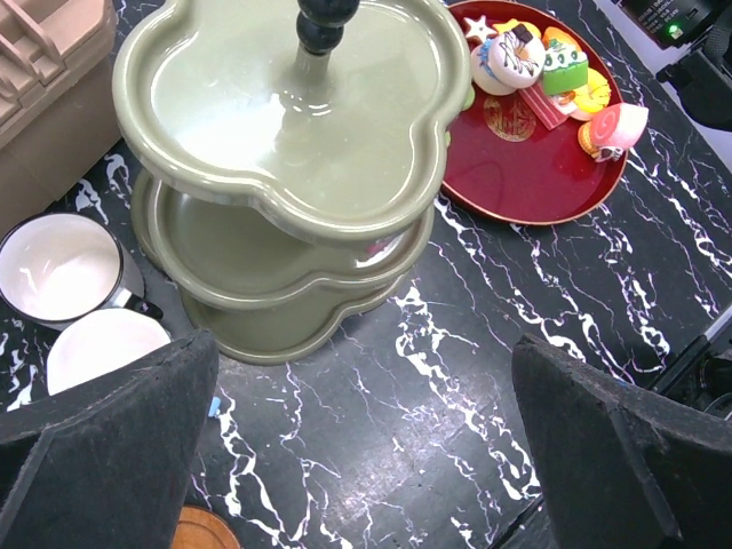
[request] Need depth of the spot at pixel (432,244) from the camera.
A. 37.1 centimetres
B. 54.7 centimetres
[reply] B.
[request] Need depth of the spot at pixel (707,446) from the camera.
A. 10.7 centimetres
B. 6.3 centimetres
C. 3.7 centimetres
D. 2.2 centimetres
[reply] B.
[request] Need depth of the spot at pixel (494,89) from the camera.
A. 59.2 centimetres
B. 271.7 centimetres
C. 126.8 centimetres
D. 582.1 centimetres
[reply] A.
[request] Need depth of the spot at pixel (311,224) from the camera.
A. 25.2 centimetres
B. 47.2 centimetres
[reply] A.
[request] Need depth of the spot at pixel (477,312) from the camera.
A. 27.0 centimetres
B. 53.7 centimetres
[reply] B.
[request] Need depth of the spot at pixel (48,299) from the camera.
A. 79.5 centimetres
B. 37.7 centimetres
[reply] B.
